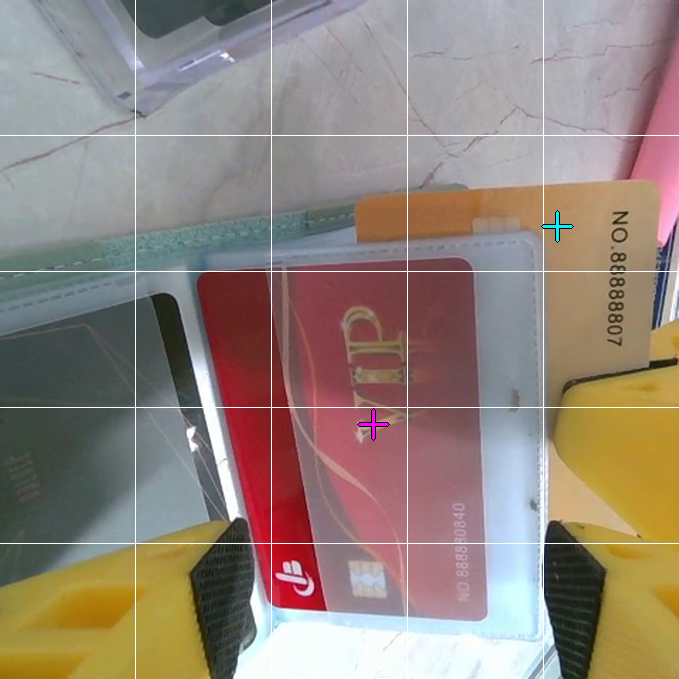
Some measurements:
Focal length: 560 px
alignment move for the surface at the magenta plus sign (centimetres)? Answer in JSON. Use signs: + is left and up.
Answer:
{"left_cm": 0.5, "up_cm": 1.0}
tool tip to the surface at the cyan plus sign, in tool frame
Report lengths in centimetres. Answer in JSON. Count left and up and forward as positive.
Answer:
{"left_cm": -2.8, "up_cm": 4.8, "forward_cm": 2.8}
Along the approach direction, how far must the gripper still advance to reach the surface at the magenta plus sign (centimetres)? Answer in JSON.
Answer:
{"answer_cm": 2.2}
